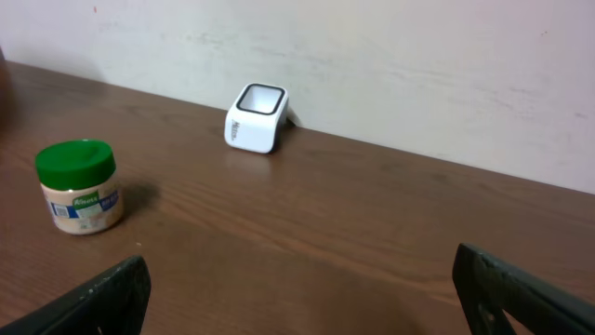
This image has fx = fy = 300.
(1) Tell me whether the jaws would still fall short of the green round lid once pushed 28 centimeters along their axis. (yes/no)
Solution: No
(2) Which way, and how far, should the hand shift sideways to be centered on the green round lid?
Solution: Left: 21.2 centimeters
